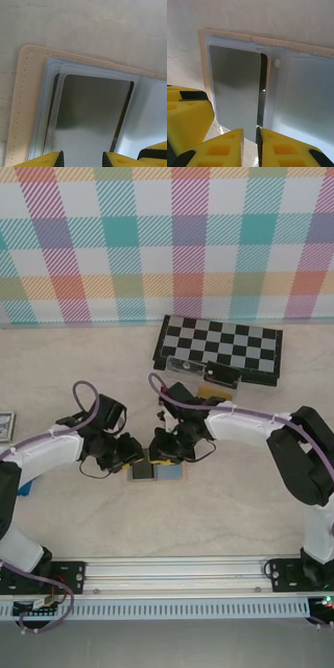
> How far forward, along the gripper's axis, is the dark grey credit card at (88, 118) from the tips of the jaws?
2.6 cm
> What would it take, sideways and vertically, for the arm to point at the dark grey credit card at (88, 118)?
0.4 cm right and 1.1 cm up
